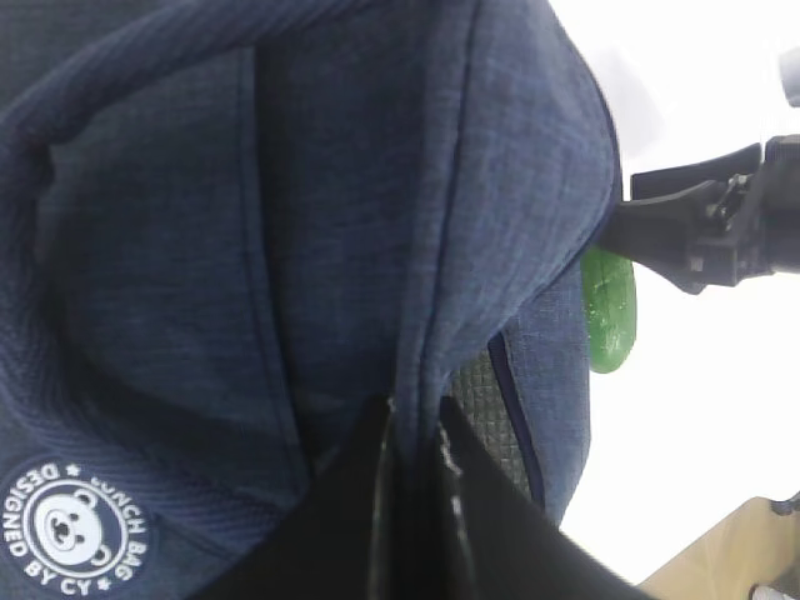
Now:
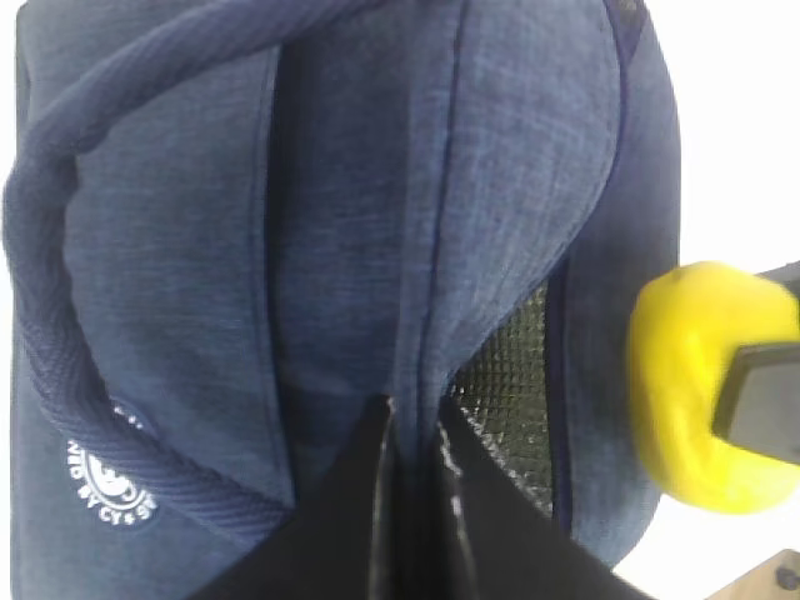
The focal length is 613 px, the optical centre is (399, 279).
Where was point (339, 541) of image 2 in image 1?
on the gripper
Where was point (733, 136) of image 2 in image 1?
[697, 96]
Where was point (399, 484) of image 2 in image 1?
on the gripper
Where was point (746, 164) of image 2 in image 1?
[714, 123]
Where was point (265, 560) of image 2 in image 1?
on the gripper
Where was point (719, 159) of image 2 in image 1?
[684, 122]
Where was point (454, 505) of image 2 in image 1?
on the gripper
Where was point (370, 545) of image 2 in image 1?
on the gripper
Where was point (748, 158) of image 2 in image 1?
[715, 116]
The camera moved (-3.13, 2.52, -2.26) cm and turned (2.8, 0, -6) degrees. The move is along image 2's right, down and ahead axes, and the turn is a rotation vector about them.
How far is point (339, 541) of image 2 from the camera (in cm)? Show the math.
In image 1: it moves with the camera, so can't triangulate
Depth by eye ≈ 7.1 cm
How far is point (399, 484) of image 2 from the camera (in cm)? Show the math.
In image 1: it moves with the camera, so can't triangulate
Depth by eye ≈ 10.0 cm
